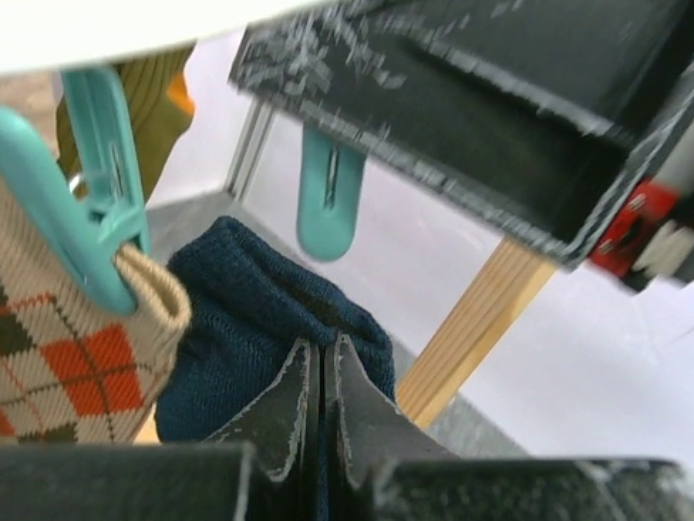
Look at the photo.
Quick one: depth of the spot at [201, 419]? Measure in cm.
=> 15.6 centimeters.
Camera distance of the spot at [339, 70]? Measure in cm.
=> 11.6 centimeters.
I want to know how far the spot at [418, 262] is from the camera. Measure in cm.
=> 76.7 centimeters.
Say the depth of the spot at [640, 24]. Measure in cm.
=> 10.2 centimeters.
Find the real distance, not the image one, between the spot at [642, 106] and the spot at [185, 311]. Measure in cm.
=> 10.1 centimeters.
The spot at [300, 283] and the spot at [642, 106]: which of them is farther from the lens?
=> The spot at [300, 283].
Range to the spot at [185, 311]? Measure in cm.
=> 12.5 centimeters.
